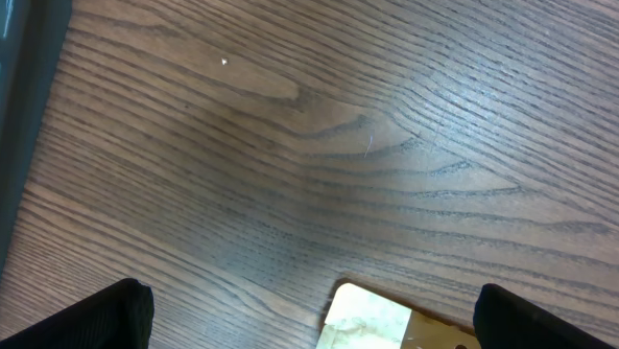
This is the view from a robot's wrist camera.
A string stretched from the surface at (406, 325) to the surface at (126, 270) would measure 7.1 inches.
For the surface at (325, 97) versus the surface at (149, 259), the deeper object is the surface at (149, 259).
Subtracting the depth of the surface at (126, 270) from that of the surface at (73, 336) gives -6.0 inches.
